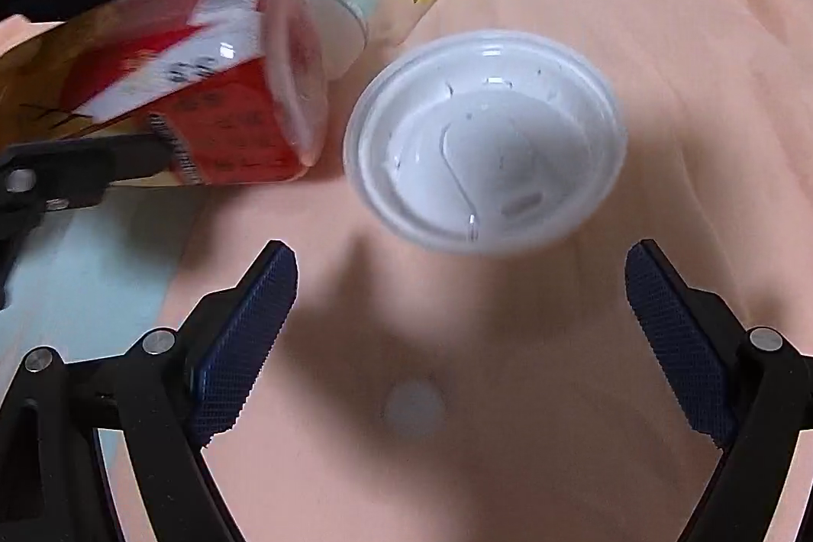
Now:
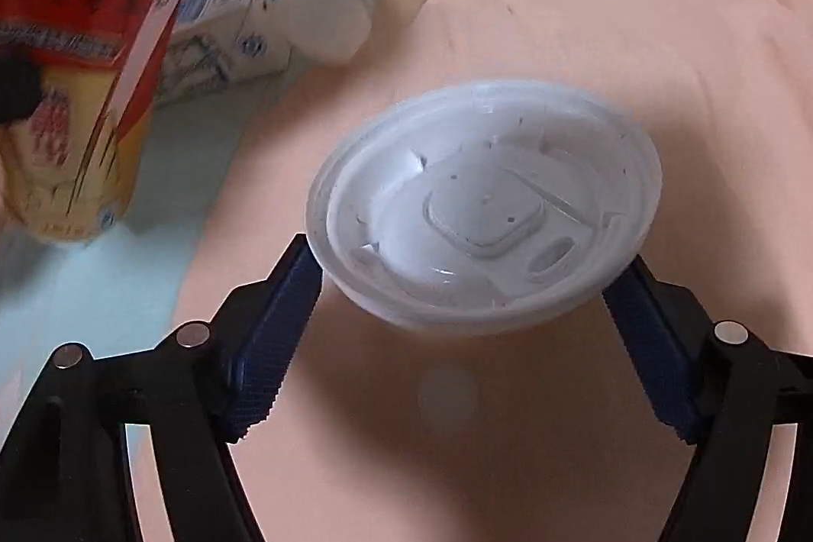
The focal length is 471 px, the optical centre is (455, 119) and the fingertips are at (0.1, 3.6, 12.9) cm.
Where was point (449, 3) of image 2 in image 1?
[445, 18]
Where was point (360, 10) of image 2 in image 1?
[354, 27]
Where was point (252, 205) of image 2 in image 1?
[234, 216]
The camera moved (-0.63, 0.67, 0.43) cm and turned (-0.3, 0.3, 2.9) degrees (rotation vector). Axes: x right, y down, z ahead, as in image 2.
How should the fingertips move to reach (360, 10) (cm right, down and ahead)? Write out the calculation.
Same point in image 1: (354, 27)
Lens distortion: small
With the camera's turn undone = (354, 27) rotated by (0.3, -0.3, -2.9) degrees = (347, 30)
Shift in y = 30 - 10 = 20 px
Pixels from centre = 30 - 119 = -89 px
Depth = (focal length * move down - pixels from centre * move ahead) / shift = (471 * 0.67 - (-89) * 0.43) / 20 = (315.57 - (-38.27)) / 20 = 353.84 / 20 = 17.7 cm
Right of the camera ~ -3.7 cm
Down from the camera ~ -4.2 cm
From the fingertips = (right, down, depth) - fingertips = (-3.7, -4.2, 17.7) - (0.1, 3.6, 12.9) = (-3.8, -7.8, 4.8) cm
Between the fingers? no
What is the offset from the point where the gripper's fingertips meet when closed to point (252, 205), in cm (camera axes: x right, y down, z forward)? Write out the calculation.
Same point in image 1: (234, 216)
Lens distortion: too large to triangulate
Depth ~ 16.2 cm
Right of the camera ~ -7.6 cm
Down from the camera ~ 3.2 cm
From the fingertips = (right, down, depth) - fingertips = (-7.6, 3.2, 16.2) - (0.1, 3.6, 12.9) = (-7.7, -0.4, 3.3) cm
Between the fingers? no
